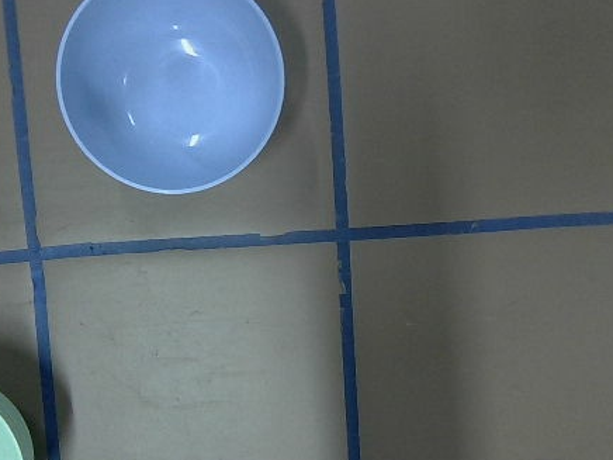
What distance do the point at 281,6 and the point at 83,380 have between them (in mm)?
335

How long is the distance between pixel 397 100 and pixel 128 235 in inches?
9.22

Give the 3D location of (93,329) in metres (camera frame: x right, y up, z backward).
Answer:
(-0.172, -0.080, -0.522)

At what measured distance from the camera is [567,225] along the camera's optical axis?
52.0 centimetres

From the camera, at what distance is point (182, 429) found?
0.532 m

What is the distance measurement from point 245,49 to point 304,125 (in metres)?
0.073

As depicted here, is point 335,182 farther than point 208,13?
Yes

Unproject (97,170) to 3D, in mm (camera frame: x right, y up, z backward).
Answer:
(-163, 46, -509)

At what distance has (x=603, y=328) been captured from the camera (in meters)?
0.532

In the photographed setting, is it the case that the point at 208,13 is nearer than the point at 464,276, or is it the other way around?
the point at 208,13

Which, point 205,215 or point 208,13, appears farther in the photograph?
point 205,215

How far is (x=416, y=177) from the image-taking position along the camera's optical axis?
51.6cm

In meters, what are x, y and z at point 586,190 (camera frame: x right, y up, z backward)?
(0.217, 0.030, -0.517)

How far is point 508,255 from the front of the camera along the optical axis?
0.522m

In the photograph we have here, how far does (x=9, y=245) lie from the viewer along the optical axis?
514 millimetres

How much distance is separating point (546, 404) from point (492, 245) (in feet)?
0.460

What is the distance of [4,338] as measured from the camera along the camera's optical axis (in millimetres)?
522

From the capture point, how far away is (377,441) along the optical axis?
1.766 feet

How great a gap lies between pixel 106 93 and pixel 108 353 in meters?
0.206

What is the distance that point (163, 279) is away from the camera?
0.520m

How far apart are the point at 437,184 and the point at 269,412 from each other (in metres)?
0.228
